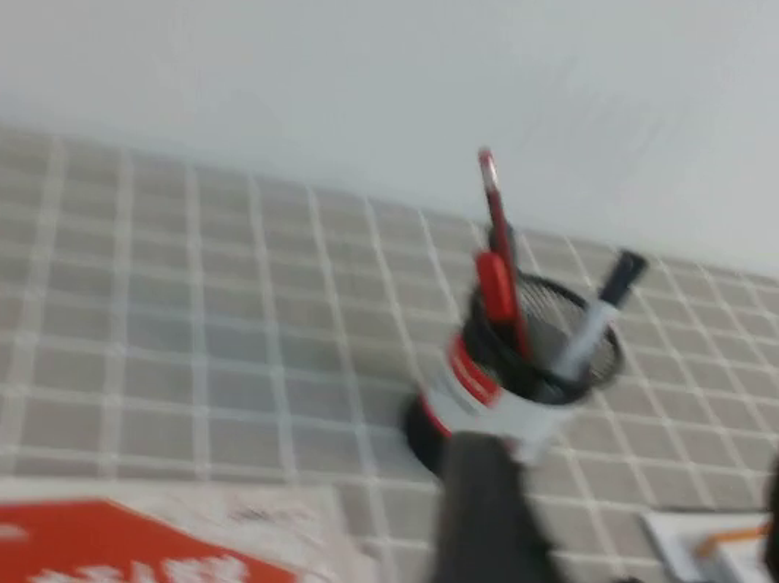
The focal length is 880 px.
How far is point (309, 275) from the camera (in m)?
0.62
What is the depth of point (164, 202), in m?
0.64
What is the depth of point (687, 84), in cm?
70.1
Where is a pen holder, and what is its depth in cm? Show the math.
Pixel: (502, 393)
Edges: (423, 463), (580, 295)
Apparent size = √((580 − 423)² + (463 − 295)²) = 230 px
Real size ≈ 13.0 cm
Depth = focal length × real size / apparent size = 880 × 13.0 / 230 = 49.7 cm
